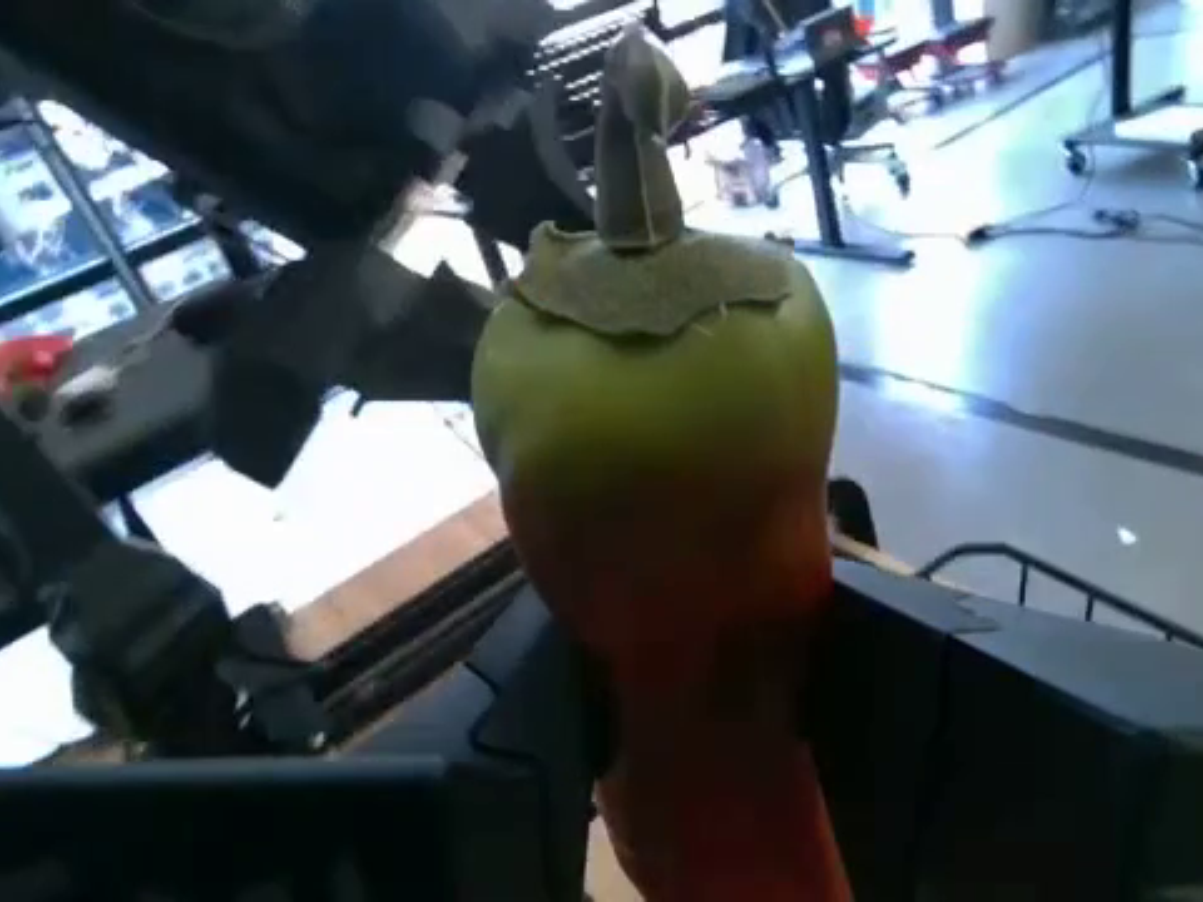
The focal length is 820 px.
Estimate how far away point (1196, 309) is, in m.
2.19
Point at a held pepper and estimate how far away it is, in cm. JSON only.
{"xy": [670, 504], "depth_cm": 7.2}
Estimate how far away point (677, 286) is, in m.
0.07
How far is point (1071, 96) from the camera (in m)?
4.09
